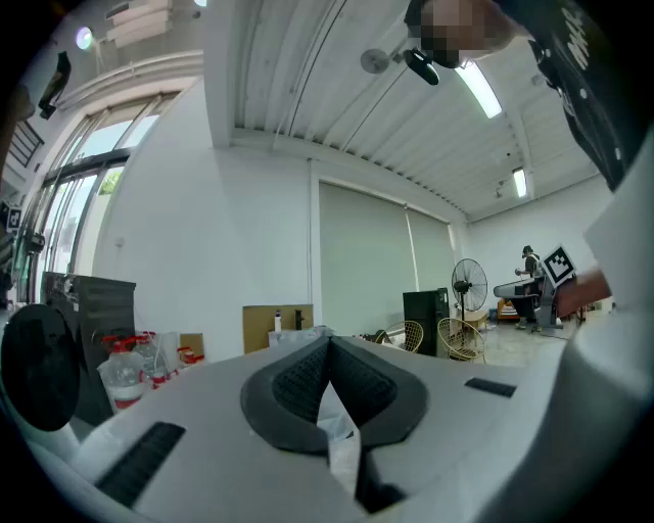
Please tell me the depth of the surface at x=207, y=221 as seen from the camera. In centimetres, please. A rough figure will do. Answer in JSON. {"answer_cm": 121}
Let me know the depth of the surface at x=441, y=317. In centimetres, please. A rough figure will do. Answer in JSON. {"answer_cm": 138}
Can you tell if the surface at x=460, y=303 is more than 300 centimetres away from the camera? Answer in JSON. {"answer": false}
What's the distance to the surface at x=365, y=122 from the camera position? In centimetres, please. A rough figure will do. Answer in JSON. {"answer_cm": 141}
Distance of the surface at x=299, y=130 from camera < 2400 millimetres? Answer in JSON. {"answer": true}
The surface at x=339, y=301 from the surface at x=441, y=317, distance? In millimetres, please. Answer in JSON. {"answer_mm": 1155}
